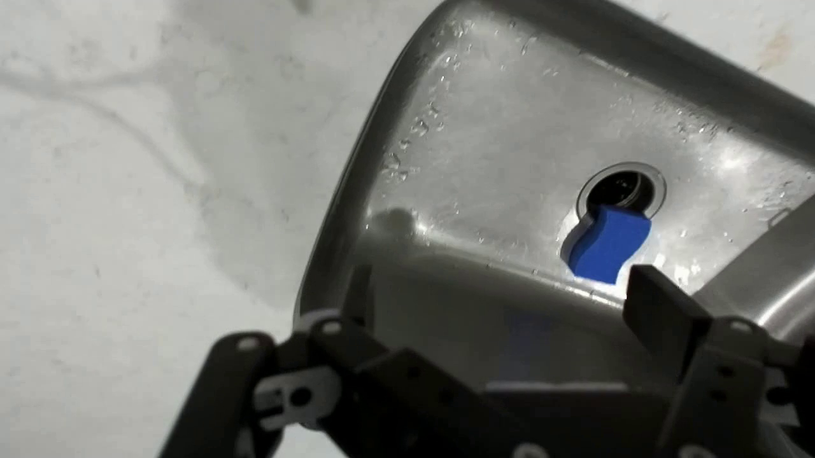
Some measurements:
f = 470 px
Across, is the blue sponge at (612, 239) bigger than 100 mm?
no
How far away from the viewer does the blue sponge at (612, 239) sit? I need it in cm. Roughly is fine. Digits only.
66
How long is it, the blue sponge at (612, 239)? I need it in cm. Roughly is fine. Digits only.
12
